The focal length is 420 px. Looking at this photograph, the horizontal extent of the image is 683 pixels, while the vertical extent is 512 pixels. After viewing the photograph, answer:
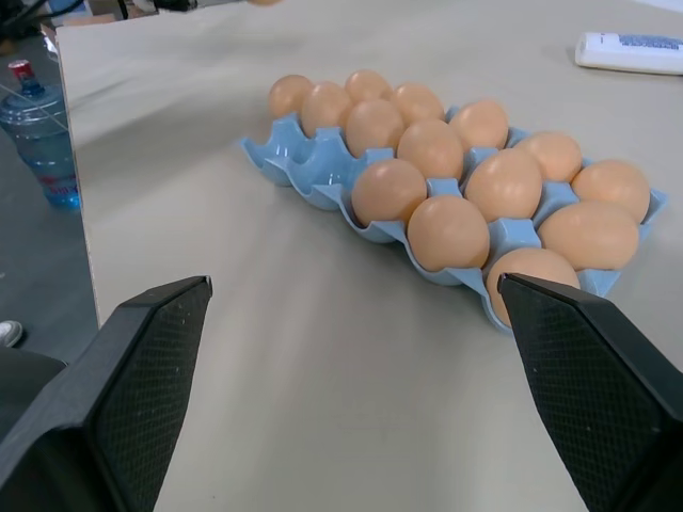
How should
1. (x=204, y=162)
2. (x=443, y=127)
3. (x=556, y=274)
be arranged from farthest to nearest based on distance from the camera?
(x=204, y=162) → (x=443, y=127) → (x=556, y=274)

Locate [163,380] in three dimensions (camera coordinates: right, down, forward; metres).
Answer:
(-0.030, 0.022, 0.074)

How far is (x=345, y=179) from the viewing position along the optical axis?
0.291 meters

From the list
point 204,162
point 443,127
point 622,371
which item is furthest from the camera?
point 204,162

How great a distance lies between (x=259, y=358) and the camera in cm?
21.3

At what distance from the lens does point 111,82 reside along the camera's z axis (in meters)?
0.463

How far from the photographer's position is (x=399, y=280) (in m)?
0.246

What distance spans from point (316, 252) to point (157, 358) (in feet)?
0.643

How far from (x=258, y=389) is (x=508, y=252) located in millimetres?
150

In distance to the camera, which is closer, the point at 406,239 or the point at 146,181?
the point at 406,239

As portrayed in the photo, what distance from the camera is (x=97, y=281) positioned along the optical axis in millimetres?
254

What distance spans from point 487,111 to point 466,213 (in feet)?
0.370

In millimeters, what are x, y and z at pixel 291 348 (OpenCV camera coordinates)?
(-23, 48, 216)

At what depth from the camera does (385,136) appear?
0.297 meters

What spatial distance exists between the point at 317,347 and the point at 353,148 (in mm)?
154

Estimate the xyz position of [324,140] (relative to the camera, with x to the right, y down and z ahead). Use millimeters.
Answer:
(-8, -82, 302)

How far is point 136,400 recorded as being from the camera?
0.064 metres

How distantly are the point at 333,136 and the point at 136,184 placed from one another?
0.157 m

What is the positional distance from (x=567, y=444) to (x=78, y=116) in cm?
47.4

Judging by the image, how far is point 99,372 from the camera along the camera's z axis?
0.060m

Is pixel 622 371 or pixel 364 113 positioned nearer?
pixel 622 371

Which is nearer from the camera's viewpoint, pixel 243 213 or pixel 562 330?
pixel 562 330

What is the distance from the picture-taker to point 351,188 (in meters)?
0.280
